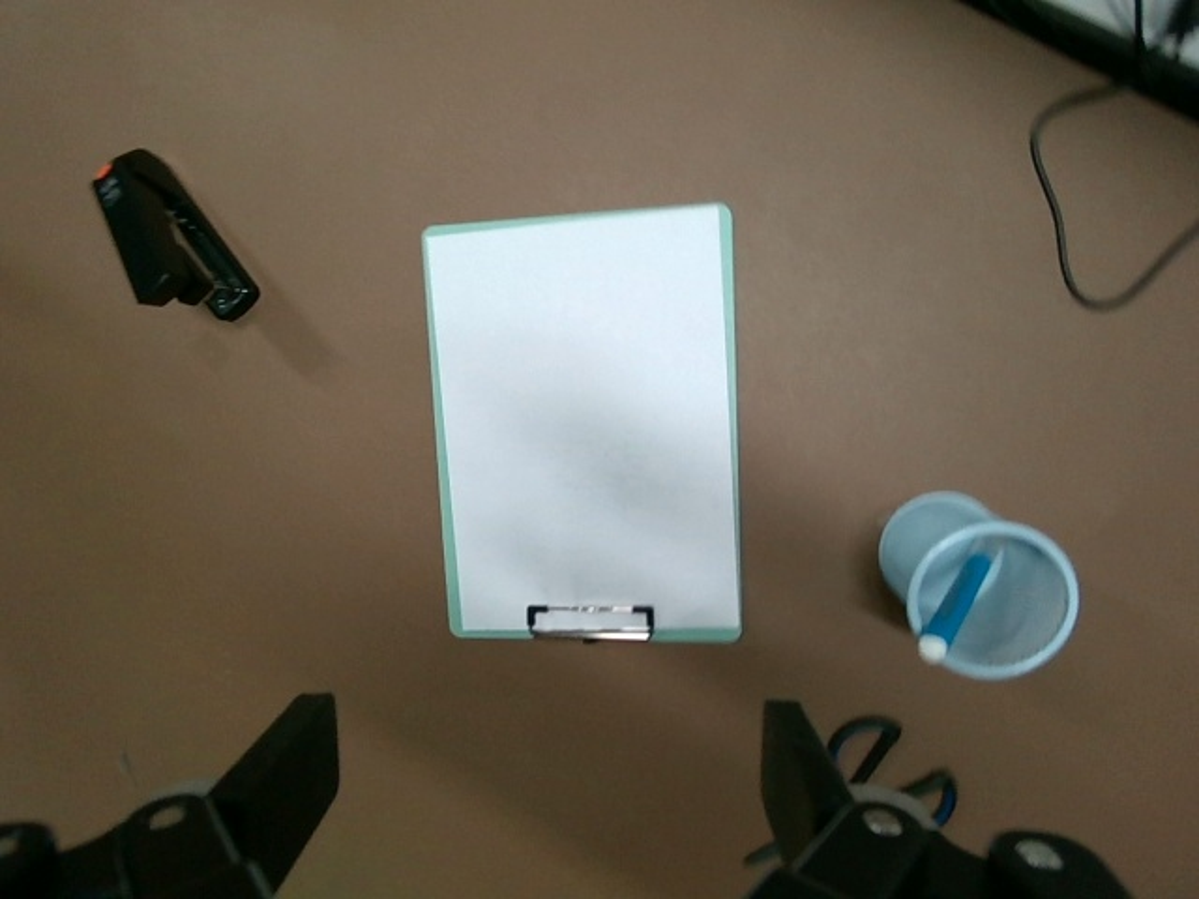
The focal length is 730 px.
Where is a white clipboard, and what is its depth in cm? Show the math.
Pixel: (585, 412)
Edges: (576, 216), (595, 638)
Apparent size = sqrt((595 - 576)**2 + (638 - 216)**2) = 422 px
Actual size ~ 30.6 cm
Depth = focal length * actual size / apparent size = 730 * 30.6 / 422 = 52.9 cm
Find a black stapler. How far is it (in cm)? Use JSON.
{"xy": [173, 235], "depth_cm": 50.8}
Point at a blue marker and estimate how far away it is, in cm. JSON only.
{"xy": [960, 604], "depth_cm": 41.9}
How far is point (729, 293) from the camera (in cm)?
49.9
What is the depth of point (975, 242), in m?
0.472
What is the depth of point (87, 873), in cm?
10.0
